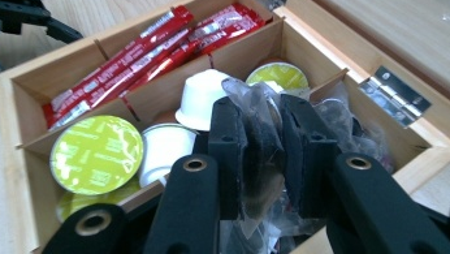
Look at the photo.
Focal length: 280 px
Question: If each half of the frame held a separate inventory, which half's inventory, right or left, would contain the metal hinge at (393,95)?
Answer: Right.

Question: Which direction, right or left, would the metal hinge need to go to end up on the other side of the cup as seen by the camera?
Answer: Left.

